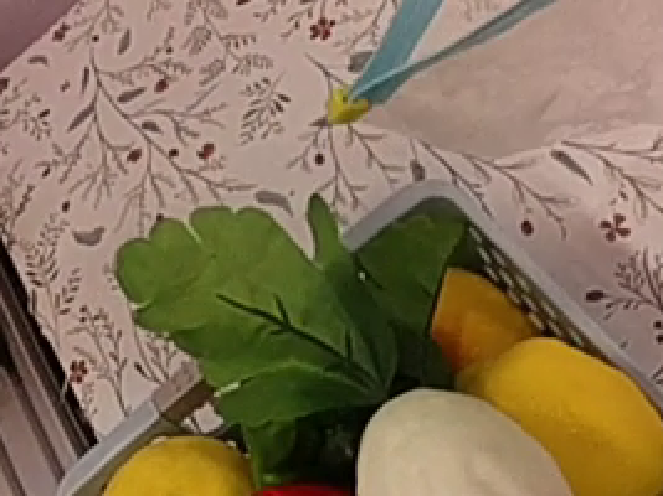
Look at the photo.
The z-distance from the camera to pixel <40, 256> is 20.6in.
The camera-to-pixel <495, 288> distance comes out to 12.4in.
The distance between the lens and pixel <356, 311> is 9.4in.
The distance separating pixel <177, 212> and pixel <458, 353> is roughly 9.4in.
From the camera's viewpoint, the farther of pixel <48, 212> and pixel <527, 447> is pixel <48, 212>.
